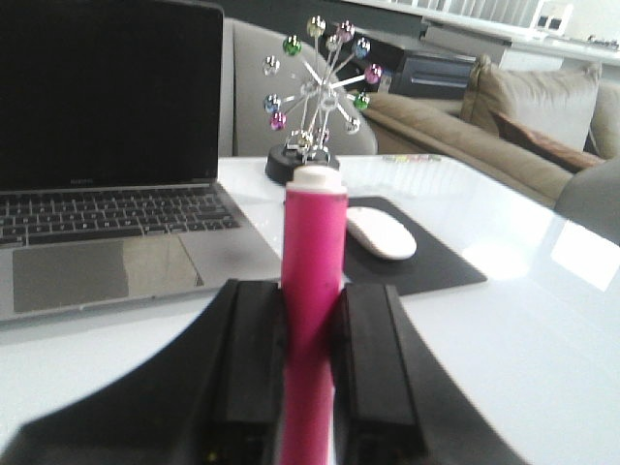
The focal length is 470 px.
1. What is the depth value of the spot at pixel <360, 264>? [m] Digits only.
0.498
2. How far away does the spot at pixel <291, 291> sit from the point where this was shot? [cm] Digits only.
10.7
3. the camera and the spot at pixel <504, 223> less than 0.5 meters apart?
no
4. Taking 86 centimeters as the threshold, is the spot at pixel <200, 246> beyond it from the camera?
no
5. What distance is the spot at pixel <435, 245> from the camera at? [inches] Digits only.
22.6
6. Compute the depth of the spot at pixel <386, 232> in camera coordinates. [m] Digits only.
0.527
